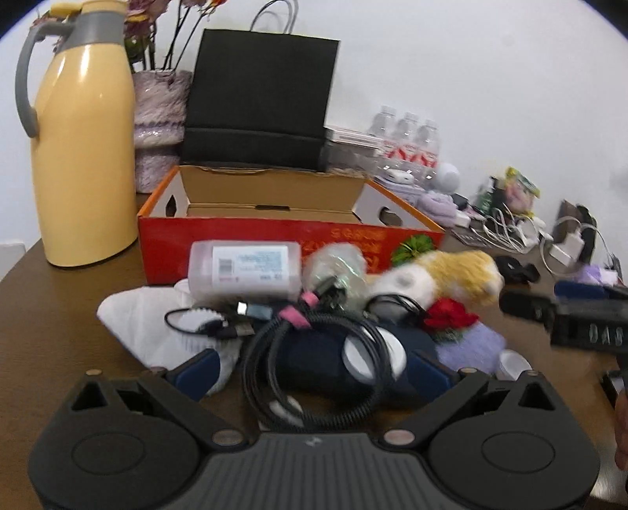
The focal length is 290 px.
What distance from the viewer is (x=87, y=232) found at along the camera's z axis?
238 millimetres

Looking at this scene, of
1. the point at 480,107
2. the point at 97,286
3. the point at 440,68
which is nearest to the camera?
the point at 97,286

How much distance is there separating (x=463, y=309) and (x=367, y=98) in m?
0.538

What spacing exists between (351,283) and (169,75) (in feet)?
1.496

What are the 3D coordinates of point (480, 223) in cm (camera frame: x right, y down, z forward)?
(43.4, -15.9, 67.6)

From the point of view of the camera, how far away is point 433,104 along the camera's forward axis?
57.6 centimetres

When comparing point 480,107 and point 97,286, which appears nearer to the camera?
point 97,286

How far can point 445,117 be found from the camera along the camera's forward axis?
0.599 m

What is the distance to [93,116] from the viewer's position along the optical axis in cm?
18.6

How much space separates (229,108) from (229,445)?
51.6 centimetres

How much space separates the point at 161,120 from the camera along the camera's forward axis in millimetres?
392

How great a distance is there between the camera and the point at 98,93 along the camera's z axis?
0.588ft

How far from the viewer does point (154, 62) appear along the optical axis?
333mm

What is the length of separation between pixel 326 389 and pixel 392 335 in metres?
0.064

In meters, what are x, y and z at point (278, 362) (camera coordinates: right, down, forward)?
(-0.024, 0.050, 0.181)

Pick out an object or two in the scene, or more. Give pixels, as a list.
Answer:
- orange cardboard box (220, 235)
- brown table (59, 314)

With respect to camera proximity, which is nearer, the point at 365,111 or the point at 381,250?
the point at 381,250

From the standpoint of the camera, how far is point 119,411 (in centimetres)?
6.0
